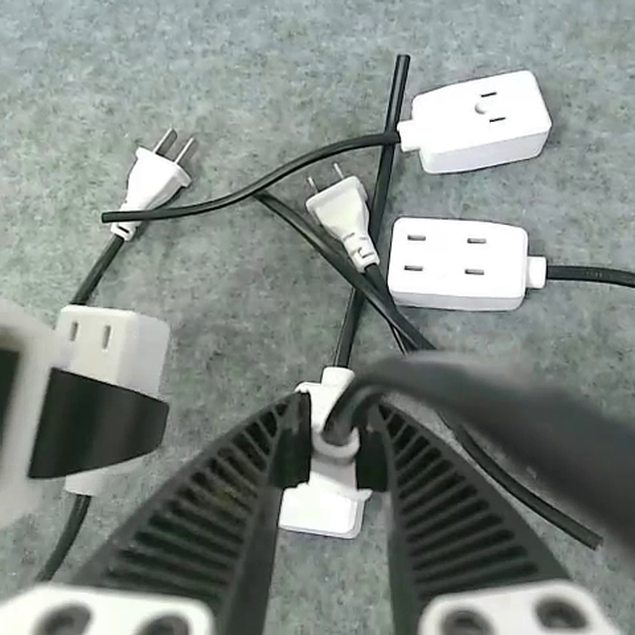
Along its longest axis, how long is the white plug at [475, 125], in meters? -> 0.056 m
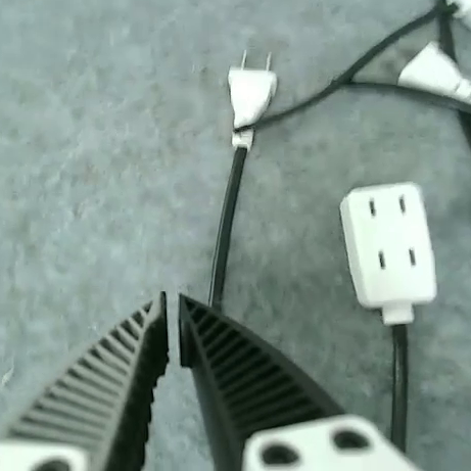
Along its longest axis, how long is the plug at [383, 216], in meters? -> 0.057 m
